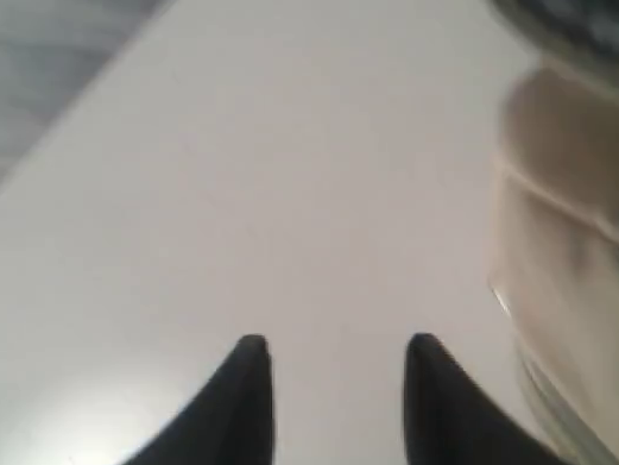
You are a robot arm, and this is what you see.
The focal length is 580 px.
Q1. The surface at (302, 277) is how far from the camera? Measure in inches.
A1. 16.1

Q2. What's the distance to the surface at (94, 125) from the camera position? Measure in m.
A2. 0.533

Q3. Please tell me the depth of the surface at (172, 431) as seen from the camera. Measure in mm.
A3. 83

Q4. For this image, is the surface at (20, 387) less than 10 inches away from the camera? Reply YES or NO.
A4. NO.

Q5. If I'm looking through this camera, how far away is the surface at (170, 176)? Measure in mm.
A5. 478

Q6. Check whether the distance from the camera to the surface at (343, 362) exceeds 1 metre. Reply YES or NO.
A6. NO.

